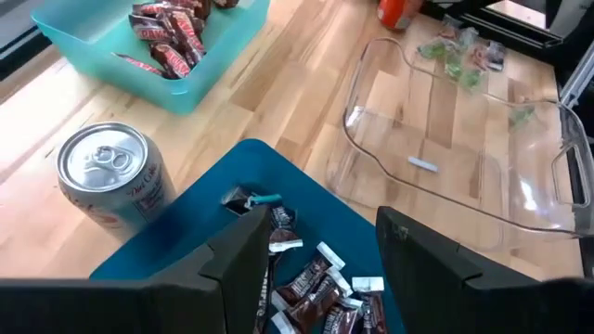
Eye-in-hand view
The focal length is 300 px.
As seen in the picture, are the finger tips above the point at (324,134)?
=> No
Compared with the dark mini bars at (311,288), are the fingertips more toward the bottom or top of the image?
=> Top
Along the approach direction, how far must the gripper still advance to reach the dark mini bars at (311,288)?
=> About 5.3 inches
